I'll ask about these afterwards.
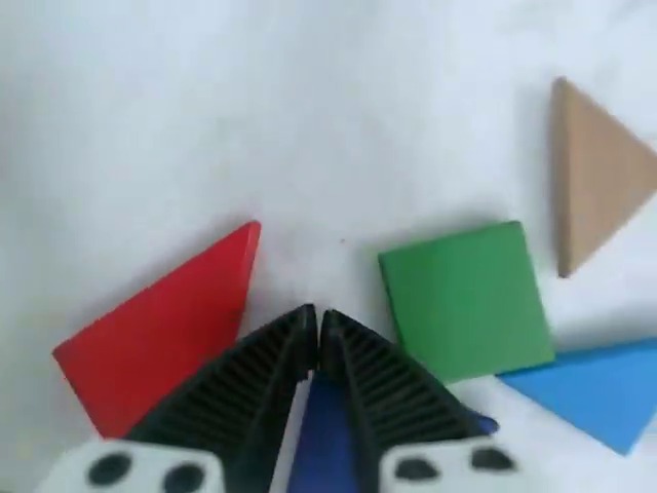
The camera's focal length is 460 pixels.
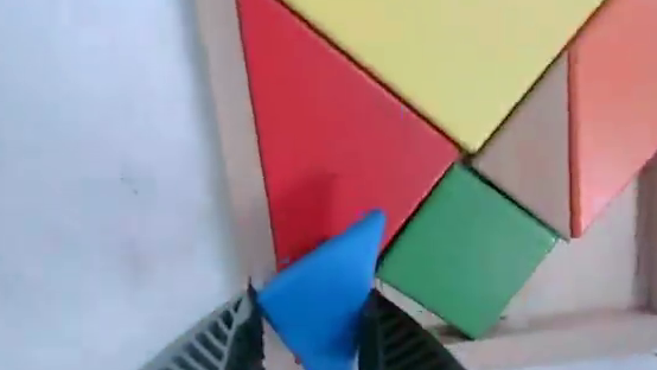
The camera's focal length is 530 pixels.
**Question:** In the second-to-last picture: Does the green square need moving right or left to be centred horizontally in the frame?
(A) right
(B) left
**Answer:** (B)

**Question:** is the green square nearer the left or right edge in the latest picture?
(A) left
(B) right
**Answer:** (B)

